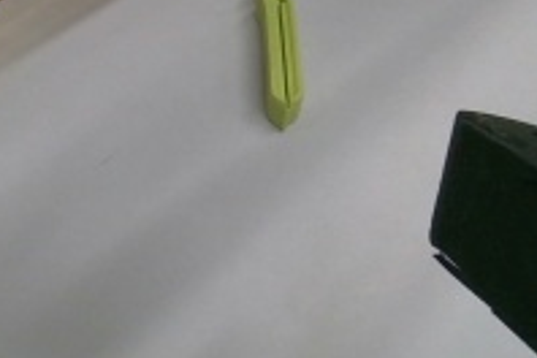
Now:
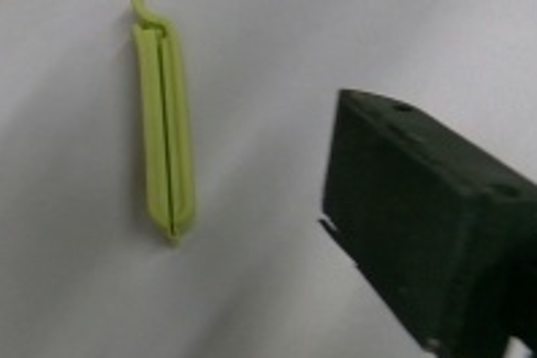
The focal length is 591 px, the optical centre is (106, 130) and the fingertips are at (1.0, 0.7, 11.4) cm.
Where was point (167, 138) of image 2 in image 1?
[283, 59]
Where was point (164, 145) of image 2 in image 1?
[282, 59]
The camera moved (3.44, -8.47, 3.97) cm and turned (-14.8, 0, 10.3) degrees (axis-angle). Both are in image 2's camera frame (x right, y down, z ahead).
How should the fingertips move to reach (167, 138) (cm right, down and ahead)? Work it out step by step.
Match in image 1: (283, 59)
Lens distortion: small
With the camera's turn undone = (283, 59) rotated by (14.8, 0, -10.3) degrees = (265, -138)
Shift in y = -138 - 138 = -276 px
Pixels from centre = -138 - 130 = -268 px
Depth = (focal length * move down - pixels from centre * move ahead) / shift = (591 * (-8.47) - (-268) * 3.97) / (-276) = (-5005.77 - (-1063.96)) / (-276) = -3941.81 / (-276) = 14.3 cm
Right of the camera = (x - centre x) * depth / focal length = (167 - 106) * 14.3 / 591 = 1.5 cm
Down from the camera = (y - centre y) * depth / focal length = (138 - 130) * 14.3 / 591 = 0.2 cm
Offset = (right, down, depth) - fingertips = (1.5, 0.2, 14.3) - (1.0, 0.7, 11.4) = (0.5, -0.5, 2.9) cm
Between the fingers? no
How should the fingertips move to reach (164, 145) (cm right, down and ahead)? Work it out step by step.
Match in image 1: (282, 59)
Lens distortion: small
With the camera's turn undone = (282, 59) rotated by (14.8, 0, -10.3) degrees = (264, -138)
Shift in y = -138 - 145 = -283 px
Pixels from centre = -138 - 130 = -268 px
Depth = (focal length * move down - pixels from centre * move ahead) / shift = (591 * (-8.47) - (-268) * 3.97) / (-283) = (-5005.77 - (-1063.96)) / (-283) = -3941.81 / (-283) = 13.9 cm
Right of the camera = (x - centre x) * depth / focal length = (164 - 106) * 13.9 / 591 = 1.4 cm
Down from the camera = (y - centre y) * depth / focal length = (145 - 130) * 13.9 / 591 = 0.4 cm
Offset = (right, down, depth) - fingertips = (1.4, 0.4, 13.9) - (1.0, 0.7, 11.4) = (0.4, -0.3, 2.5) cm
Between the fingers? no
